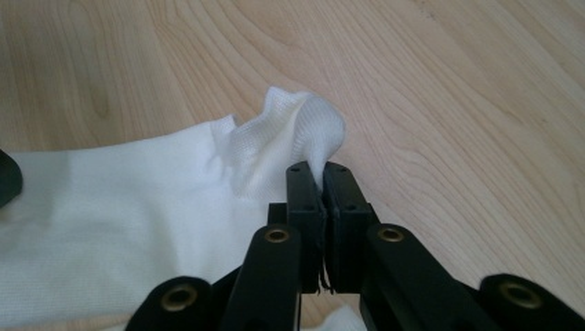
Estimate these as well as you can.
* **pixel x=37, y=123 distance to camera:** 178 millimetres
* **lens-to-pixel x=253, y=69 distance:** 196 millimetres
* **pixel x=529, y=191 depth value:** 170 millimetres
* **distance camera to pixel x=507, y=156:** 177 millimetres
* **sensor-to-pixel x=166, y=72 distance:** 193 millimetres
* **direct distance pixel x=529, y=191–pixel x=87, y=98:** 269 millimetres
